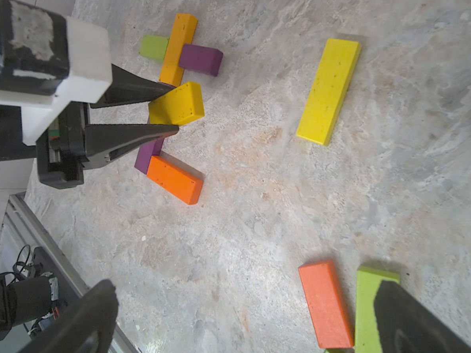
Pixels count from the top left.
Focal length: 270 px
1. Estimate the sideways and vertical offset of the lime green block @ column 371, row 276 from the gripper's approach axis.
0.098 m right, 0.096 m down
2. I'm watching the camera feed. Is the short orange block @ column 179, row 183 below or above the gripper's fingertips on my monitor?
above
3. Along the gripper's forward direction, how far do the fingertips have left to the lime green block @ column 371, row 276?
0.081 m
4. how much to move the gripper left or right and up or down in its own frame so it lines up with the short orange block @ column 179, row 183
0.086 m left, 0.106 m down
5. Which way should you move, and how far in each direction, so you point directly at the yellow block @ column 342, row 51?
0.086 m right, 0.047 m up
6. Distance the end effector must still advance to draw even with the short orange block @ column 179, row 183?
0.213 m
